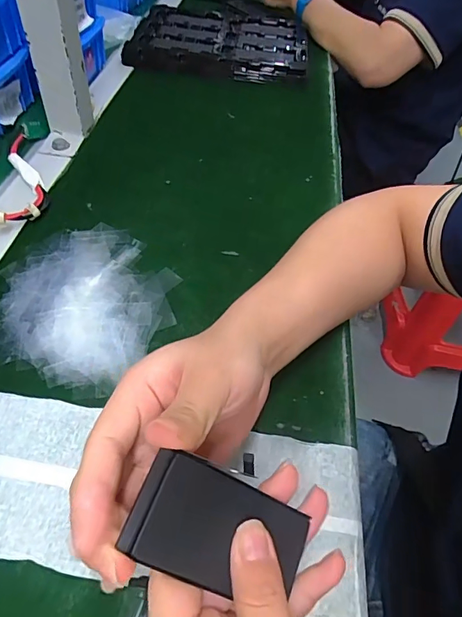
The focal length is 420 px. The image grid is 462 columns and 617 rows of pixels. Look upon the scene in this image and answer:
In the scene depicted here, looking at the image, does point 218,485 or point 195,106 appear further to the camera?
point 195,106

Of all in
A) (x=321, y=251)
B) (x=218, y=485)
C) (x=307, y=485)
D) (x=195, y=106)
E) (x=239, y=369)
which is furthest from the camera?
(x=195, y=106)

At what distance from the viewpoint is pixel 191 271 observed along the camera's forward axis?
0.369m

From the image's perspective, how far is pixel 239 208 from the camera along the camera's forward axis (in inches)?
16.98

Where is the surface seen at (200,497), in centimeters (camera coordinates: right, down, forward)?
(-1.2, 7.3, 17.1)

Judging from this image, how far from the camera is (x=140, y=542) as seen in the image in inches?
6.15

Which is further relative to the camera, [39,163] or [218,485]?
[39,163]

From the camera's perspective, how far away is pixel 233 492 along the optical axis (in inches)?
7.01

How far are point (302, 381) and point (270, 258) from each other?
129mm

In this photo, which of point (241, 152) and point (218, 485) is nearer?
point (218, 485)

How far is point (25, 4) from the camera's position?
14.45 inches

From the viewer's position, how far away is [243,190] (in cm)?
44.6

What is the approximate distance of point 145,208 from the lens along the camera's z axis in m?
0.422

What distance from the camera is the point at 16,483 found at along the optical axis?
0.262m

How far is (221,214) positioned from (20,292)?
0.648 feet

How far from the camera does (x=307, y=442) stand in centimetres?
28.7

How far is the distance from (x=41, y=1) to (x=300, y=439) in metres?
0.432

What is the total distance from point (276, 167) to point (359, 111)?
1.413 ft

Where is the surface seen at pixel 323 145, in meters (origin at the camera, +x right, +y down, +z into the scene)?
(0.116, -0.205, 0.514)

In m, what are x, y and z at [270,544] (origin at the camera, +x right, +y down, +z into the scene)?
(0.015, 0.091, 0.173)

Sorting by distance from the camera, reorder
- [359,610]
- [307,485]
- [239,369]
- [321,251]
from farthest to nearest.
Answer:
1. [321,251]
2. [307,485]
3. [359,610]
4. [239,369]

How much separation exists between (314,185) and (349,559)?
34.9 centimetres

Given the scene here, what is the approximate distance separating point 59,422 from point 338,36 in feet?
2.187
